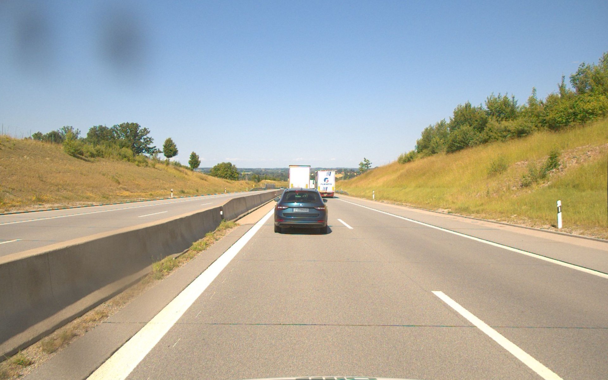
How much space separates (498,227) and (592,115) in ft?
73.1

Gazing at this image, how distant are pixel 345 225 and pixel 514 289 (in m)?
13.2

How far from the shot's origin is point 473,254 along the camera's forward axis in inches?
478

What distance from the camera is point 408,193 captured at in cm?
5740

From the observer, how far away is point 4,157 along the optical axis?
4484 cm

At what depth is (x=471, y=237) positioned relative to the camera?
16769 millimetres

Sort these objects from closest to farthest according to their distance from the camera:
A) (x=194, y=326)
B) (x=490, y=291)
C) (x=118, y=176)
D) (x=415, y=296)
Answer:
(x=194, y=326) < (x=415, y=296) < (x=490, y=291) < (x=118, y=176)

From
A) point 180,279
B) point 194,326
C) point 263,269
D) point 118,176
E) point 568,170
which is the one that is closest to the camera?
point 194,326

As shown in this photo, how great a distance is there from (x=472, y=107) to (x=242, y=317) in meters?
70.4

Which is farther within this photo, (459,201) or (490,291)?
(459,201)

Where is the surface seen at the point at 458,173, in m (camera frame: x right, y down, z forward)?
(13.89, -1.21, 47.61)

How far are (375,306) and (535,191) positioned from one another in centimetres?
2464

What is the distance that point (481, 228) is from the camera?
2020 centimetres

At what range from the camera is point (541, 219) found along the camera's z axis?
23146 millimetres

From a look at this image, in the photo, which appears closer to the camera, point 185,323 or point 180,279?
point 185,323

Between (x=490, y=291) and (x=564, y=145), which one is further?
(x=564, y=145)

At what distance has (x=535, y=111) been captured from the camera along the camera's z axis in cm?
4934

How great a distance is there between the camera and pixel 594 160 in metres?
26.1

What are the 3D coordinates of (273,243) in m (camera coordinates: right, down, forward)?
(-0.98, 1.46, 13.99)

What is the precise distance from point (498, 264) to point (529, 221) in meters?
14.2

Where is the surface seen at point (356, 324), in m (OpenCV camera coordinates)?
(0.54, 1.49, 5.78)

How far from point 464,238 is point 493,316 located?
33.8 feet

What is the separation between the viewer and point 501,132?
53803 mm
